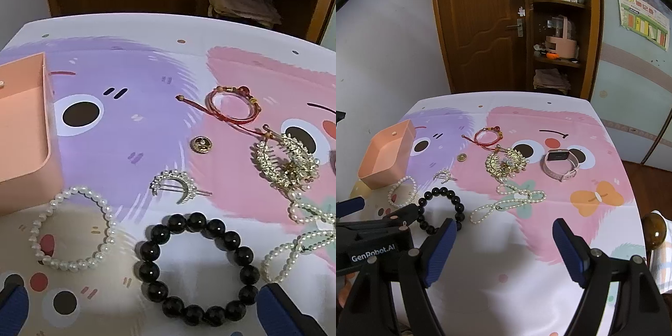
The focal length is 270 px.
the crescent hair clip located at (176,185) depth - 0.236 meters
point (174,20) distance to camera - 0.447 meters
depth at the gold leaf ornament located at (287,161) - 0.266 meters
farthest of point (124,253) and point (151,101) - Point (151,101)
point (103,190) z-depth - 0.228 meters
point-to-point distance the crescent hair clip located at (176,185)–point (151,101) - 0.114 meters
